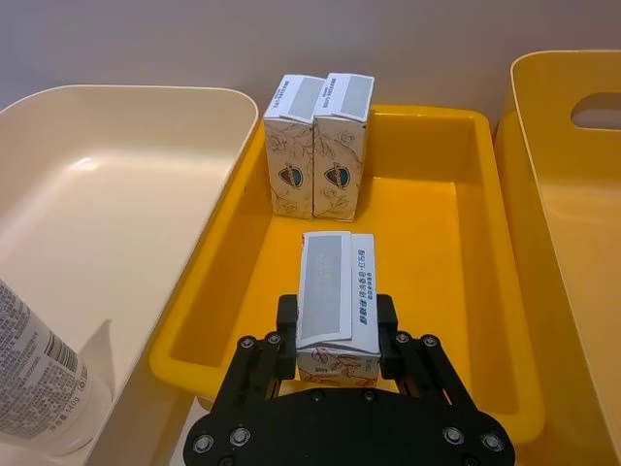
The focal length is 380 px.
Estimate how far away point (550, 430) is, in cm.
15.1
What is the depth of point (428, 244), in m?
0.31
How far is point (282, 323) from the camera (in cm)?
15.4
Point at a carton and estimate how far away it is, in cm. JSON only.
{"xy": [337, 344], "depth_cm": 14.7}
